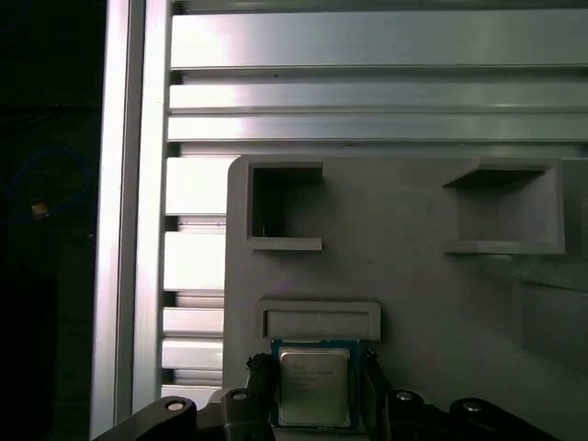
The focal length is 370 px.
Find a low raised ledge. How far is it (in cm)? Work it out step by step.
Pixel: (318, 320)
Edge pixels: (261, 319), (380, 320)
Size in pixels = sqrt((380 - 261)^2 + (320 - 319)^2) = 119 px
Actual size ≈ 5.6 cm
Depth = focal length * actual size / size in pixels = 370 * 5.6 / 119 = 17.4 cm
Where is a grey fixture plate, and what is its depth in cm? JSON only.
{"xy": [413, 276], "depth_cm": 18.0}
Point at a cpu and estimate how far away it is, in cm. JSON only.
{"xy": [314, 386], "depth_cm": 14.4}
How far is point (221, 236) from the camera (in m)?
0.192
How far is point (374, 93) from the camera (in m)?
0.195
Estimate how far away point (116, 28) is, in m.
0.203
